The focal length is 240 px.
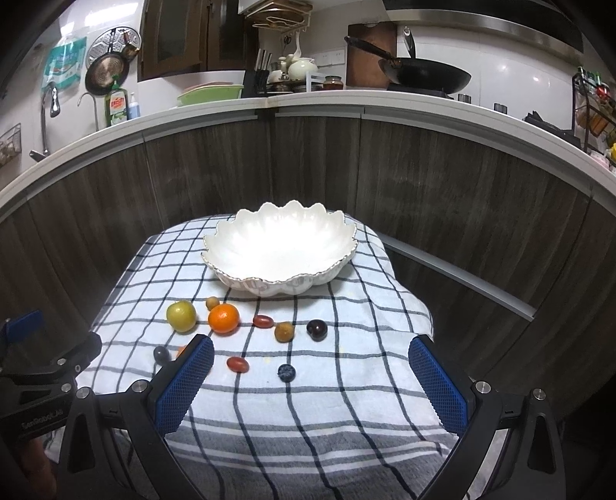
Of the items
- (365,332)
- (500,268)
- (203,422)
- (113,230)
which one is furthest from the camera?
(113,230)

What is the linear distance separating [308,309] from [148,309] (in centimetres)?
28.8

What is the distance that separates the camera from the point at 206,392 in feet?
0.788

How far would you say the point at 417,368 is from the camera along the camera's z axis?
0.313 feet

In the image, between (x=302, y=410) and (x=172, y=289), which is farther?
(x=172, y=289)

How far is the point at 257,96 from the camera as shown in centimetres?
99.0

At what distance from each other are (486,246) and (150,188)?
0.897 m

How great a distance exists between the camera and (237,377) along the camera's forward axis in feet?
0.863

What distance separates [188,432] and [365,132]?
0.687m

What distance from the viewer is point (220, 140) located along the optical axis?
0.649 m

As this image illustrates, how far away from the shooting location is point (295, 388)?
0.253 meters

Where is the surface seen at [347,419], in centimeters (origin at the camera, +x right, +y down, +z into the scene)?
(3.9, 16.4, 21.1)

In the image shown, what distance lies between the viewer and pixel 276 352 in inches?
11.69

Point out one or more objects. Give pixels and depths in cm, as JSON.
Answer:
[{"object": "green apple", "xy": [181, 315], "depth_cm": 29.9}, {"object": "empty white scalloped bowl", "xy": [279, 246], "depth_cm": 50.0}, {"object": "blueberry", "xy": [287, 372], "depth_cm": 26.0}]

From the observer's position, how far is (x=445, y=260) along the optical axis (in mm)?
540

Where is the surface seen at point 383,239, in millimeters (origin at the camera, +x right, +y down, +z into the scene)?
(206, -72, 647)

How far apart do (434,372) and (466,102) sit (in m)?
0.637

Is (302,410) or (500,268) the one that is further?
(500,268)
